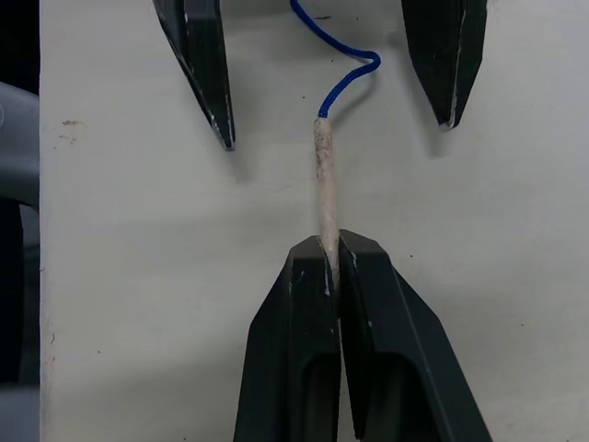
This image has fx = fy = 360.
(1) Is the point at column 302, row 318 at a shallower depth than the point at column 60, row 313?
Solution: Yes
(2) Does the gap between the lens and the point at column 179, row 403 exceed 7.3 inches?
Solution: No
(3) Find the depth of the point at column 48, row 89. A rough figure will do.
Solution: The picture puts the point at column 48, row 89 at a depth of 5 inches.
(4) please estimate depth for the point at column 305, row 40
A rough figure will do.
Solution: The point at column 305, row 40 appears at a camera distance of 5 inches.
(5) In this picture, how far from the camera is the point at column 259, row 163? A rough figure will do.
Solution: The camera is separated from the point at column 259, row 163 by 4 inches.
